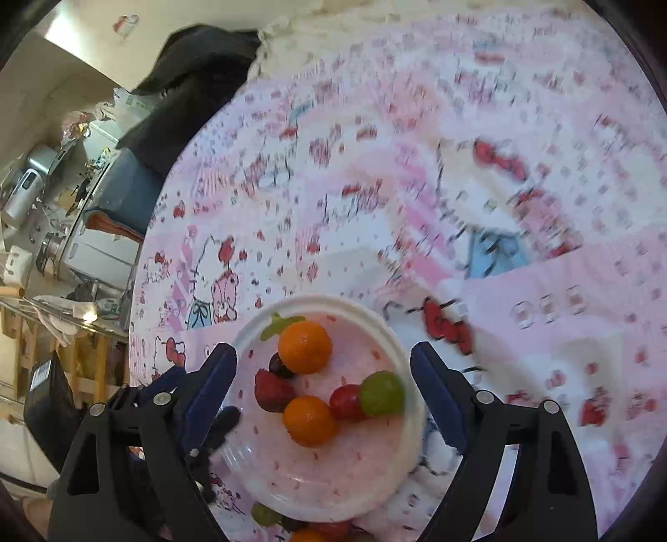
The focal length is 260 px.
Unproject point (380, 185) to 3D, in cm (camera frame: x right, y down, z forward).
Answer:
(5.4, -8.7, 23.0)

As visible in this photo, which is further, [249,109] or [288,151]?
[249,109]

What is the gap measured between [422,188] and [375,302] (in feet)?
0.353

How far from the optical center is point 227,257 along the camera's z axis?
1.006ft

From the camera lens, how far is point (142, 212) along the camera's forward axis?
42.6 centimetres

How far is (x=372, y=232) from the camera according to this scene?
8.50 inches

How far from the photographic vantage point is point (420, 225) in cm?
18.5

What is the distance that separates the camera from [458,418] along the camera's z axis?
0.207ft

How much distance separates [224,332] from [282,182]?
0.645ft

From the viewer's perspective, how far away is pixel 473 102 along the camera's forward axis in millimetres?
194

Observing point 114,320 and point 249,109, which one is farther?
point 114,320

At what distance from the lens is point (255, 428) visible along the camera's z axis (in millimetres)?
216

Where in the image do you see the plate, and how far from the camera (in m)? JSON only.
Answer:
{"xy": [397, 347], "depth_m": 0.166}

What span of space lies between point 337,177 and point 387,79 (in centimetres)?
18.5

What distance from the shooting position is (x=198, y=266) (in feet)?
1.105

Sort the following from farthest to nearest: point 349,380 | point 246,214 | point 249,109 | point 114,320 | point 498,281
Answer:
1. point 114,320
2. point 249,109
3. point 246,214
4. point 349,380
5. point 498,281

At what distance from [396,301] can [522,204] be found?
0.129 metres

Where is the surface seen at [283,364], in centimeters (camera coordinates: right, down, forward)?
(-3.3, 7.2, 20.3)
